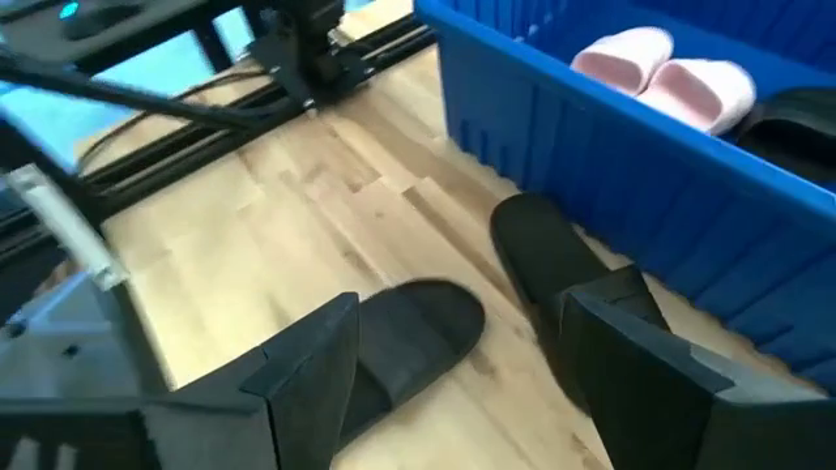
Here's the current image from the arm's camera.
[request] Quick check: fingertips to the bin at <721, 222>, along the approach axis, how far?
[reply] 0.207 meters.
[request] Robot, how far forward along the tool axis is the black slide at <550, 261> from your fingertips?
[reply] Approximately 0.289 meters.
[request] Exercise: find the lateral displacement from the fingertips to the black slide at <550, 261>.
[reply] For the black slide at <550, 261>: 0.113 meters right.
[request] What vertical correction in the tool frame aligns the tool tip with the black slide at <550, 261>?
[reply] Move the gripper 0.115 meters down.
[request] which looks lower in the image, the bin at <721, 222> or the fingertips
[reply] In the image, the fingertips appear lower than the bin at <721, 222>.
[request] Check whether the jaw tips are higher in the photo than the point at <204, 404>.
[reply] Yes.
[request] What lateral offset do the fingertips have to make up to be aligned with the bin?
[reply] Looks like 0.213 meters right.
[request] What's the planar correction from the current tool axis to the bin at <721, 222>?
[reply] It's 0.213 meters right and 0.046 meters down.
